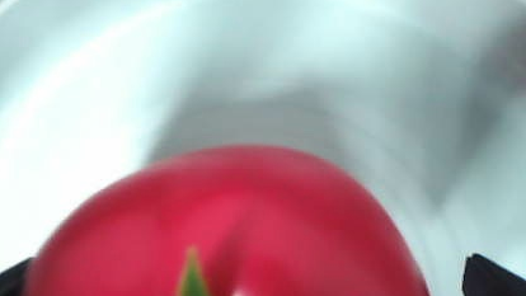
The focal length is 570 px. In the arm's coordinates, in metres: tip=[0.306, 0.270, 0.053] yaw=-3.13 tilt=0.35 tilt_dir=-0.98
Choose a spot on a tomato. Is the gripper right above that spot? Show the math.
Tomato: pixel (229, 280)
Going straight down, the gripper lands at: (257, 274)
Gap right in the picture ≈ 0.004 m
Gap up in the picture ≈ 0.014 m
Picture right, in the arm's axes = (cos(yaw), sin(yaw)) = (cos(-3.13), sin(-3.13)) = (-1.000, -0.012)
Picture up, in the arm's axes = (-sin(yaw), cos(yaw)) = (0.012, -1.000)
Move = gap right × picture right + gap up × picture up = 0.004 × (-1.000, -0.012) + 0.014 × (0.012, -1.000) = (-0.004, -0.014) m
Goal = tip + move = (0.306, 0.270) + (-0.004, -0.014) = (0.302, 0.256) m
Length of the move = √((-0.004)² + (-0.014)²) = 0.015 m
Lined up (within 0.02 m)? 0.015 < 0.02, so yes
